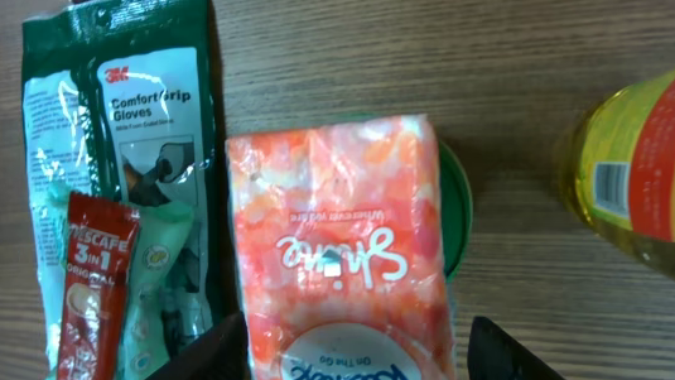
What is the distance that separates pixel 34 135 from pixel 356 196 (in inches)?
9.94

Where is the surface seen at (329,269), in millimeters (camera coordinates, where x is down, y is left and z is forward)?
(19, 2, 99)

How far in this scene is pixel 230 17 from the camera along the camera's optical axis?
227mm

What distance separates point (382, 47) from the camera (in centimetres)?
20.3

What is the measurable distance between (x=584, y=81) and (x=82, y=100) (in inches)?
10.55

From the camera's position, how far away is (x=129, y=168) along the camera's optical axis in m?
0.240

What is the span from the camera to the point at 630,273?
17.6 centimetres

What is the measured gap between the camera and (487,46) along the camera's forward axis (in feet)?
0.614

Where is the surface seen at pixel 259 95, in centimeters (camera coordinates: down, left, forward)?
(-5.2, 4.2, 22.5)

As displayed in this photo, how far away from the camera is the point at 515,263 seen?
191 mm

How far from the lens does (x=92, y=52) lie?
24.8cm

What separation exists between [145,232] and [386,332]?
153 mm

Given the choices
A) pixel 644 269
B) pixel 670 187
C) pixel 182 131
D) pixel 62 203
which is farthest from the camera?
pixel 62 203

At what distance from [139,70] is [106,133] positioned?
0.043m

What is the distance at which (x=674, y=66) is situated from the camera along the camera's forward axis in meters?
0.165

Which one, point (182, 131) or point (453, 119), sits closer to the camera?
point (453, 119)

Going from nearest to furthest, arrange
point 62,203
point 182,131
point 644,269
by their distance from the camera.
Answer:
1. point 644,269
2. point 182,131
3. point 62,203

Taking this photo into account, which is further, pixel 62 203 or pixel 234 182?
pixel 62 203

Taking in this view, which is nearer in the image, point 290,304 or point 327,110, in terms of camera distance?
point 290,304

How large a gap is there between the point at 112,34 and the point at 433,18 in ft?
0.612

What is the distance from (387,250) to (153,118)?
18.3 centimetres

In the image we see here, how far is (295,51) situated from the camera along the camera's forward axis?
217mm

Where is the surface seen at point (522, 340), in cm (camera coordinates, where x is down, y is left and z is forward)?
(7.2, -9.0, 19.3)
